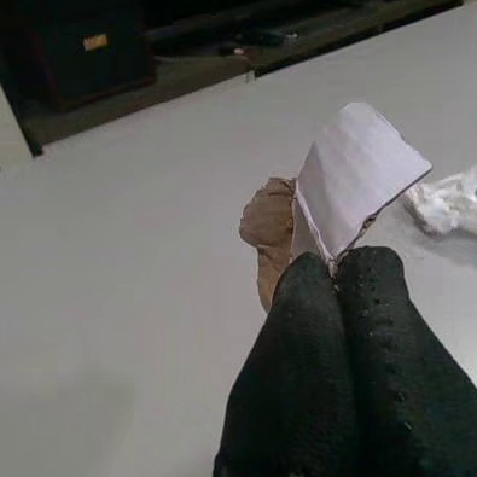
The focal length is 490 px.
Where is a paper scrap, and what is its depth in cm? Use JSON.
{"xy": [352, 176], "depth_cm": 11.1}
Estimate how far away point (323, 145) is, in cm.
12.4
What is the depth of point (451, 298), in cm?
27.8
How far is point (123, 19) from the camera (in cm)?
92.4
